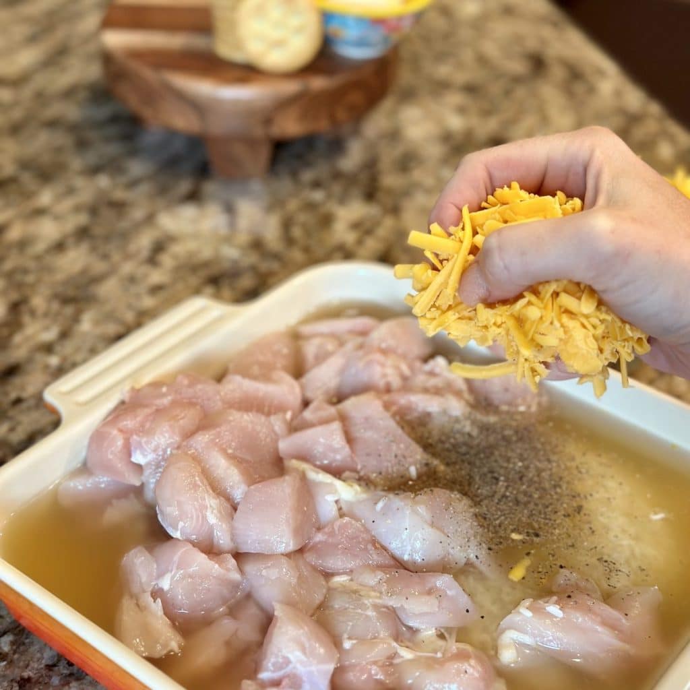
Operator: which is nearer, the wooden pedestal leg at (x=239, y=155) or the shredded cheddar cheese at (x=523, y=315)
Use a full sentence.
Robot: For the wooden pedestal leg at (x=239, y=155) versus the shredded cheddar cheese at (x=523, y=315), closer to the camera is the shredded cheddar cheese.
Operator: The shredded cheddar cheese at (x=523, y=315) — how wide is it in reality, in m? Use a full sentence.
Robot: The shredded cheddar cheese at (x=523, y=315) has a width of 0.095 metres.
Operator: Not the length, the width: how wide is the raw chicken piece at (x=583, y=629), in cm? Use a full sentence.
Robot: In reality, the raw chicken piece at (x=583, y=629) is 3.5 centimetres wide.
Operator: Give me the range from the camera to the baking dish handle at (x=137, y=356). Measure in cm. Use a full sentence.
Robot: The distance between the lens and the baking dish handle at (x=137, y=356) is 53.8 centimetres.
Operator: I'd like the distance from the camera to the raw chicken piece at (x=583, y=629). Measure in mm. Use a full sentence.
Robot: The estimated depth of the raw chicken piece at (x=583, y=629) from the camera is 443 millimetres.
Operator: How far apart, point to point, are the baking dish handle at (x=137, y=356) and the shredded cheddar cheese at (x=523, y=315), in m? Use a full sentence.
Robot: Measured in 3D, the distance from the baking dish handle at (x=137, y=356) to the shredded cheddar cheese at (x=523, y=315) is 0.188 metres.
